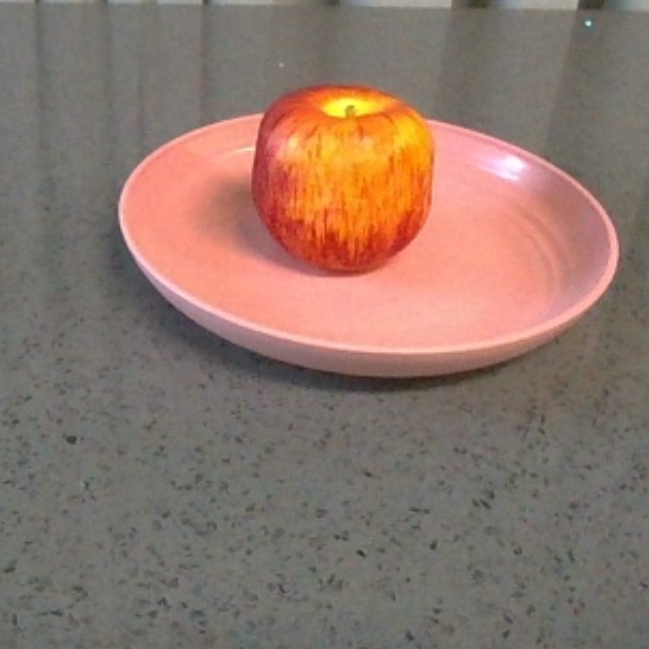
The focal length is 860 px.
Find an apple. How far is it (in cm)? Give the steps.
Pixel: (342, 179)
Opposite edges: (335, 271), (349, 86)
Span in the image = sqrt((349 - 335)^2 + (271 - 86)^2) = 186 px
Actual span ≈ 7.2 cm
Depth = focal length * actual span / span in the image = 860 * 7.2 / 186 = 33.3 cm
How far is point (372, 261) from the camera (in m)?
0.324
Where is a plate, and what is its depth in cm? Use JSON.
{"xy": [510, 271], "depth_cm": 33.9}
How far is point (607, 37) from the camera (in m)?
0.650
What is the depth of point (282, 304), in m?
0.321
